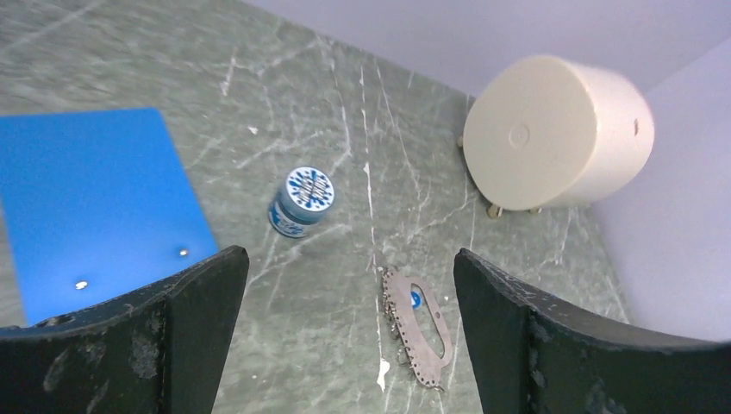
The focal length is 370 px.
**what depth is pixel <648, 320> at
Reply in plain English.**
The camera sees pixel <648, 320> at a depth of 30.4 inches.

**Find the distance between pixel <150, 191> and pixel <59, 220>. Reply in plain English.**
Pixel <150, 191> and pixel <59, 220> are 3.2 inches apart.

**What's the range from the camera to pixel <320, 30>? Reply in plain English.**
Relative to the camera, pixel <320, 30> sits at a depth of 27.2 inches.

**How far are pixel <24, 26> and pixel <97, 257> from each other? Reply in plain English.**
A straight line from pixel <24, 26> to pixel <97, 257> would be 12.1 inches long.

**How far does pixel <24, 26> lie from the point of view of this shot? Reply in plain English.**
Seen from the camera, pixel <24, 26> lies at a depth of 16.9 inches.

**How long would a straight line from pixel <320, 30> to pixel <648, 320> be? Reply in plain English.**
distance from pixel <320, 30> to pixel <648, 320> is roughly 34.9 inches

**distance camera pixel <59, 220>
Reply in plain English.**
The distance between the camera and pixel <59, 220> comes out to 13.6 inches.

**Compute the depth of pixel <97, 257> in camera coordinates. Reply in plain English.**
From where the picture was taken, pixel <97, 257> is about 13.6 inches away.

